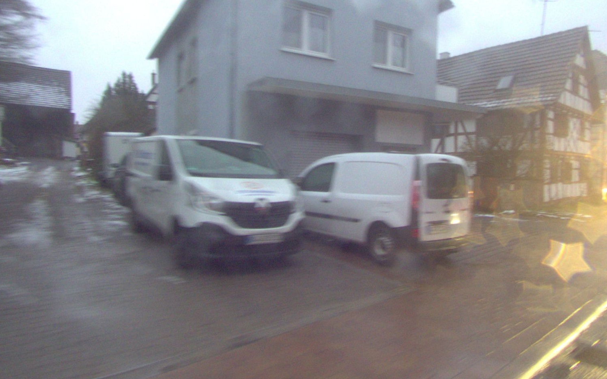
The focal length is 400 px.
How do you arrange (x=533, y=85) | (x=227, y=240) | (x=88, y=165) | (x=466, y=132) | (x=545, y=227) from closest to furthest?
1. (x=227, y=240)
2. (x=545, y=227)
3. (x=533, y=85)
4. (x=466, y=132)
5. (x=88, y=165)

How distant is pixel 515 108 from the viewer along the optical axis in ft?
63.4

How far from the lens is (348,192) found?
7.03 meters

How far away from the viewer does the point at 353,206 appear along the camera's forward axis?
6.89 meters

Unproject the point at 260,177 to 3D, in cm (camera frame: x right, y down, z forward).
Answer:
(-65, -18, 609)

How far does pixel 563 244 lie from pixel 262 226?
24.3ft

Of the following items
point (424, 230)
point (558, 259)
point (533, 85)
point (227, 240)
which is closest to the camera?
point (227, 240)

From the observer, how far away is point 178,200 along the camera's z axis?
18.7ft

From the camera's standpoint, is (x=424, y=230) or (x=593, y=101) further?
(x=593, y=101)

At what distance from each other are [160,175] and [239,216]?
1449mm

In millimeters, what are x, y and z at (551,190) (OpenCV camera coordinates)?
(11666, 66, 19217)

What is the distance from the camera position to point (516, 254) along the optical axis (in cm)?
771

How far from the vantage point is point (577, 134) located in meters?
21.5

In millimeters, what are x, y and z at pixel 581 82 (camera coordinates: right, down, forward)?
(14408, -5375, 21109)

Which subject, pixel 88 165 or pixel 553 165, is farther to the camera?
pixel 88 165

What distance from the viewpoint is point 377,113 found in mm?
11491

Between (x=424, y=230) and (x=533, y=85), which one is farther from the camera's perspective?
(x=533, y=85)

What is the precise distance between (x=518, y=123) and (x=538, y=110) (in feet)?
7.57

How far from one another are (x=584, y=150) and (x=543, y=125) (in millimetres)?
5836

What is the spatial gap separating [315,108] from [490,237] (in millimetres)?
5197

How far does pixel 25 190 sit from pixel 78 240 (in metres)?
11.6

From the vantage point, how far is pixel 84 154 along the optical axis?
31.6 m

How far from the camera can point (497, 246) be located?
27.5 feet
